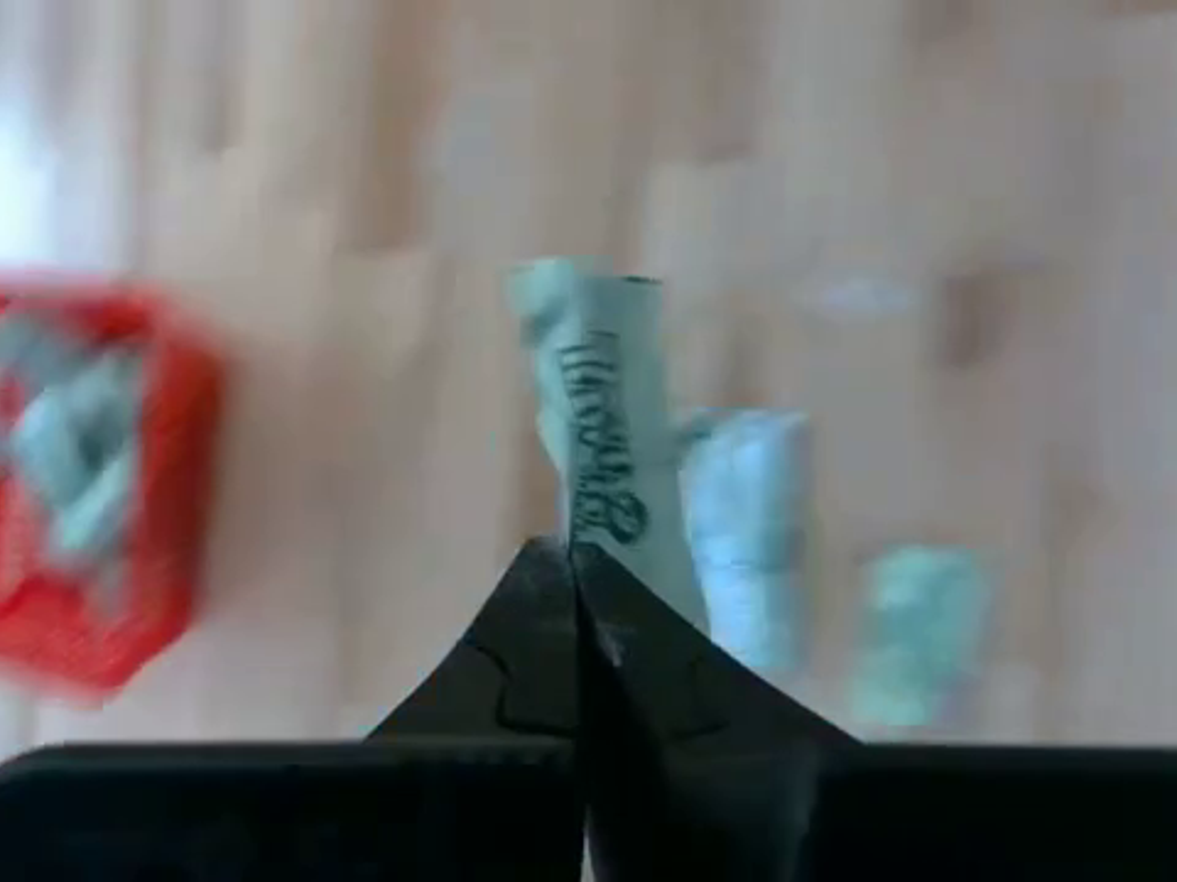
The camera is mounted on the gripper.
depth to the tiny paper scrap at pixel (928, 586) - 10 inches.
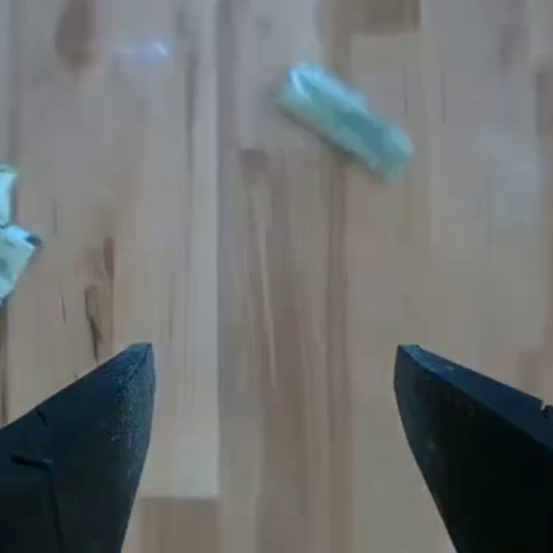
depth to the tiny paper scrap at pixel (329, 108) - 8 inches.
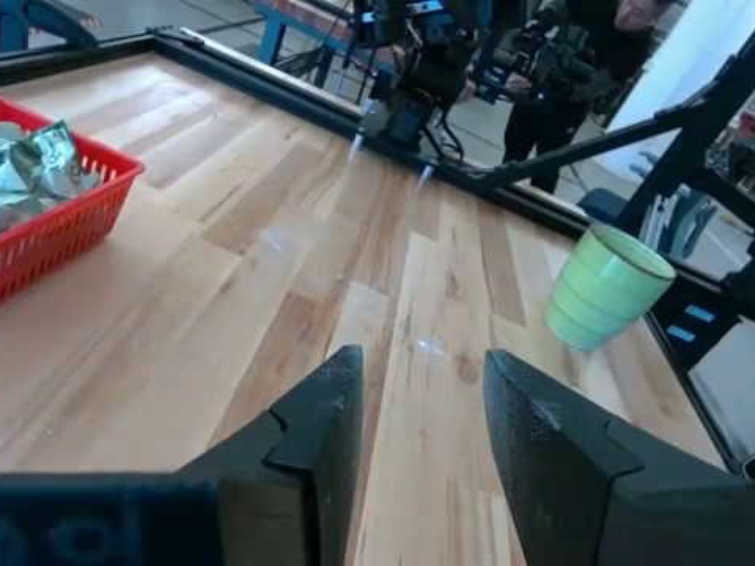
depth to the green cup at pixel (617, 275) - 18 inches.
